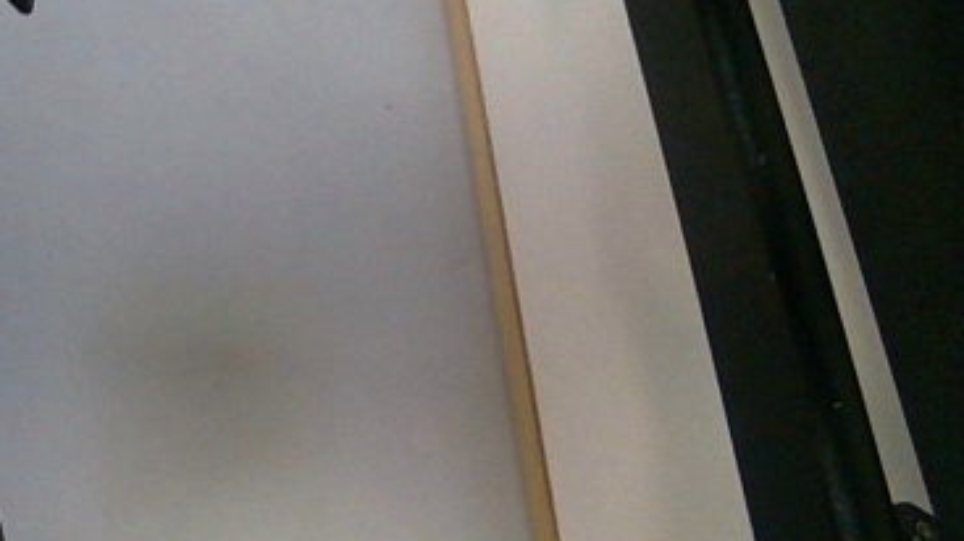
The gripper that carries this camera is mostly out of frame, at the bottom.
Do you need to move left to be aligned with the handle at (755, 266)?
no

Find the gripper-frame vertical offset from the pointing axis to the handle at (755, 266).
up by 2.3 cm

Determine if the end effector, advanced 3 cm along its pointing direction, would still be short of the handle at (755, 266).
no

